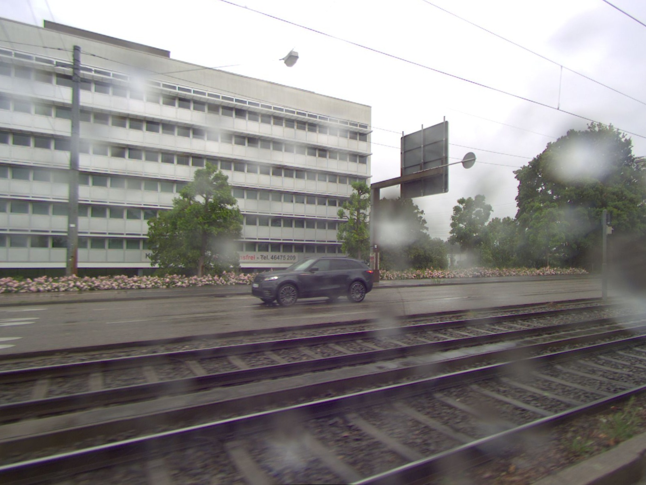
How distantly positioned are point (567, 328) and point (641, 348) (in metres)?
1.90

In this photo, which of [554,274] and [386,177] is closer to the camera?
[386,177]

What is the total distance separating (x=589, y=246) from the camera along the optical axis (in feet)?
138

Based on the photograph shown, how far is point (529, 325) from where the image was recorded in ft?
29.4

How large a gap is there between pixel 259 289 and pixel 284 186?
42184mm

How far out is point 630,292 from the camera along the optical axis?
670 inches

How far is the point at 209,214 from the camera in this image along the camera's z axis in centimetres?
2170

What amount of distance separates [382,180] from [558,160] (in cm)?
2987

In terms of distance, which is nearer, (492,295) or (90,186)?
(492,295)

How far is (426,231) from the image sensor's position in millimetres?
47245

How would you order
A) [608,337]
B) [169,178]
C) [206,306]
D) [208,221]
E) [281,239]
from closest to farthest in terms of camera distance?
1. [608,337]
2. [206,306]
3. [208,221]
4. [169,178]
5. [281,239]

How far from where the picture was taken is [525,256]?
55465 millimetres

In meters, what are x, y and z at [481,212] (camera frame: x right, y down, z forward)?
(12.94, -2.34, 32.41)

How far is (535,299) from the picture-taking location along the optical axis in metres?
13.5

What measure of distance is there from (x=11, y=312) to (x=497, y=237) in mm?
65919

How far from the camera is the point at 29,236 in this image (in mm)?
41833

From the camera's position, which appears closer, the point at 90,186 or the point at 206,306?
the point at 206,306

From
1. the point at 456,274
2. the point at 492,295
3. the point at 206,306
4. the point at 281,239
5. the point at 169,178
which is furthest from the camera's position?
the point at 281,239

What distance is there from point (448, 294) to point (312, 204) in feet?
143

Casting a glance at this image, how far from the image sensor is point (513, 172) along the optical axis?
4823 centimetres

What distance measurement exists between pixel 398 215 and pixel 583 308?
37.5 metres

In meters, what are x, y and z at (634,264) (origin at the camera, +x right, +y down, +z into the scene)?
(34.43, 2.35, 44.00)

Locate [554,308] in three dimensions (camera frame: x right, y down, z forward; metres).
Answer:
(7.03, 1.92, 12.07)
